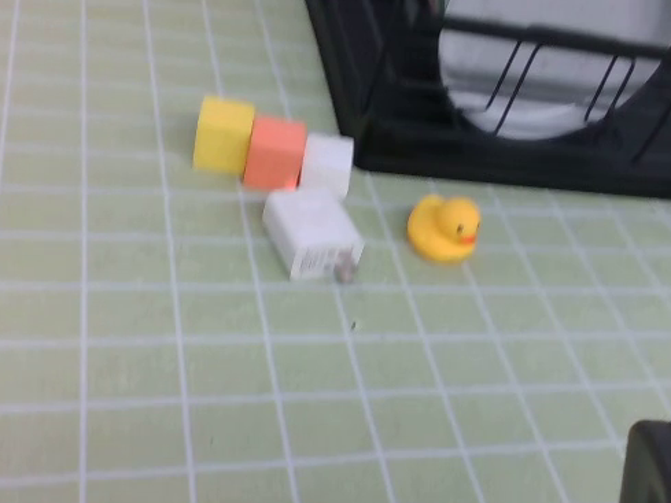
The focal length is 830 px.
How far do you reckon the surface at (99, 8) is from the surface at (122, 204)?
23.1 cm
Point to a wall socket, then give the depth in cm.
Not in frame
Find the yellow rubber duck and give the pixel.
(442, 228)
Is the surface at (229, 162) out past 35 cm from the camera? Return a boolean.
True
